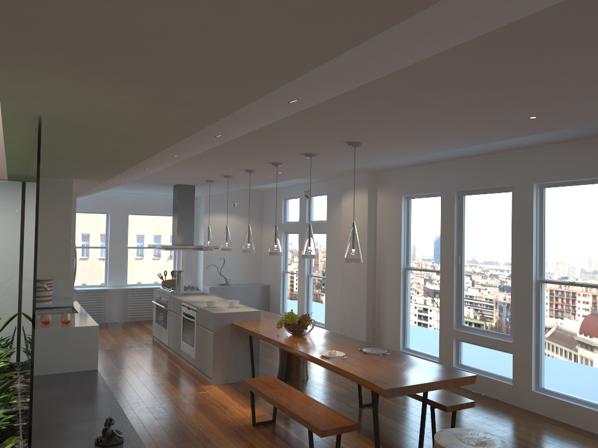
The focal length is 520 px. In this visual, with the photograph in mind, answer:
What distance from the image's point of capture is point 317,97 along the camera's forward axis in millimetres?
2662

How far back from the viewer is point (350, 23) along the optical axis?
1275mm

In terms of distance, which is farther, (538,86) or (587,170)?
(587,170)

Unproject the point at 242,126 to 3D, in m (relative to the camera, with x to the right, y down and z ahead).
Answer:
(-0.35, -0.60, 3.17)

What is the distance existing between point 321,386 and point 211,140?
11.6 ft

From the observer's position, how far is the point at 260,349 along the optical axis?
26.0 feet

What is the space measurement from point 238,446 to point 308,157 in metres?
2.62

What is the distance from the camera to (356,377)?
3.89m

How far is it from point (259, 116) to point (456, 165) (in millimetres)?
4061

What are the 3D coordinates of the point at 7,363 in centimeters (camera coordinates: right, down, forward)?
(-236, 113, 419)

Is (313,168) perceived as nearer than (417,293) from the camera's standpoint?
Yes

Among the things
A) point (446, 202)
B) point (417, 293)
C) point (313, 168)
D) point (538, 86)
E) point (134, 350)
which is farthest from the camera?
point (134, 350)

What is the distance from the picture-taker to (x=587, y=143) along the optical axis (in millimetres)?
4848

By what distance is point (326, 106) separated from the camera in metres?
3.11

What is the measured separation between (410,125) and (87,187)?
407 cm

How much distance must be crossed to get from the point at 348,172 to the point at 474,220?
2.21m

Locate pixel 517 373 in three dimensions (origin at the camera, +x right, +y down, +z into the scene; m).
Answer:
(2.29, 1.58, 5.45)

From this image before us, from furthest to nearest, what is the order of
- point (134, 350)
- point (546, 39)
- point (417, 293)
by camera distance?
point (134, 350) > point (417, 293) > point (546, 39)

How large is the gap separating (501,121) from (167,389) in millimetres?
4458

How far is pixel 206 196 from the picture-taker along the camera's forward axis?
34.4 ft

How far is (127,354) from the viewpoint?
7451 mm

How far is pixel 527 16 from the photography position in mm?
1811

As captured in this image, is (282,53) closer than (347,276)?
Yes
